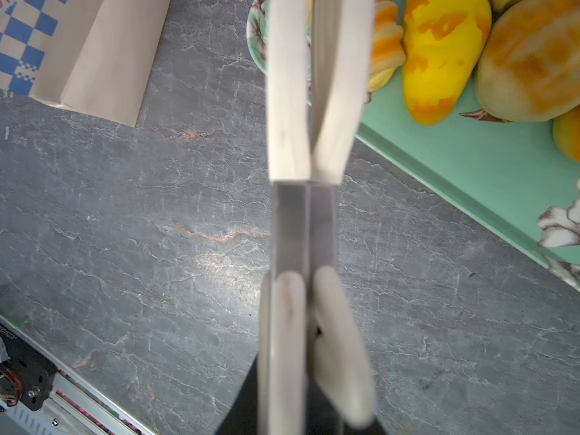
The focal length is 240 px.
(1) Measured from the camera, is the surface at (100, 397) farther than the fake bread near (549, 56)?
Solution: yes
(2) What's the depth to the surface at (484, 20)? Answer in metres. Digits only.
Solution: 0.168
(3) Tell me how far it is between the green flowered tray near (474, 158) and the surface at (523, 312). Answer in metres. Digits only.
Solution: 0.139
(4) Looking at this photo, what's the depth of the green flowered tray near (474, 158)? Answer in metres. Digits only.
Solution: 0.208
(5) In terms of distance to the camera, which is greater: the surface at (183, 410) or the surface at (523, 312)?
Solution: surface at (183, 410)
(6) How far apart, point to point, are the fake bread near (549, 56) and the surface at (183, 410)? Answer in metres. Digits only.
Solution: 0.473
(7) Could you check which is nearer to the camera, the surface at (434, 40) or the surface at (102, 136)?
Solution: surface at (434, 40)
